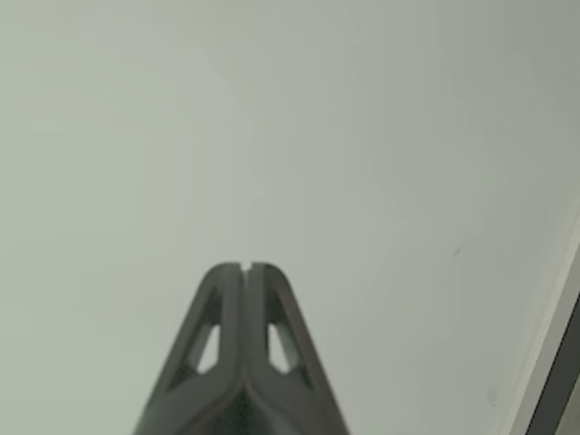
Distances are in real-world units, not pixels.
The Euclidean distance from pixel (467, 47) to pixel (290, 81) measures 17.0cm.
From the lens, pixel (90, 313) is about 73.1cm away.
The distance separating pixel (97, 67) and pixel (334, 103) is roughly 22.4cm.
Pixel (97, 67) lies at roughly 61.6cm from the camera.
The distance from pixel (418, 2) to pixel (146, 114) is 27.2cm.
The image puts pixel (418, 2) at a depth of 62.7cm.
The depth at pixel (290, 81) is 64.5cm.
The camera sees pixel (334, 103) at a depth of 65.9cm.
